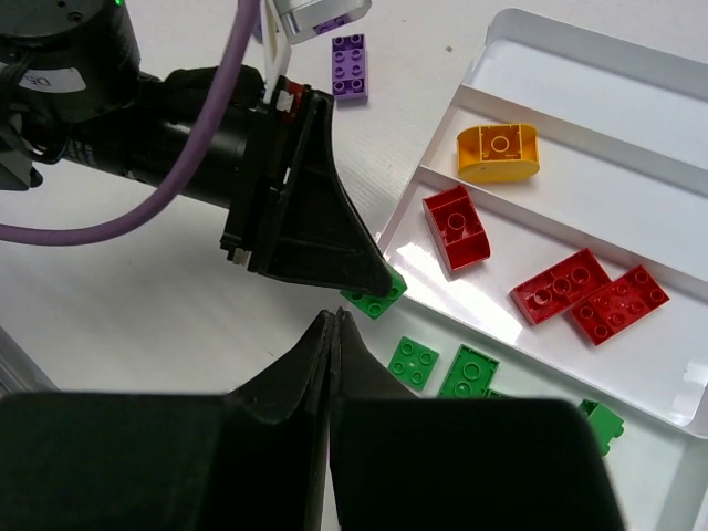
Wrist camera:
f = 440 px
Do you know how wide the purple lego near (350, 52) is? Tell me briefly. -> That'd be about 0.032 meters.
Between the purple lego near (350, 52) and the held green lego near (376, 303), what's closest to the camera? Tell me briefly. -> That's the held green lego.
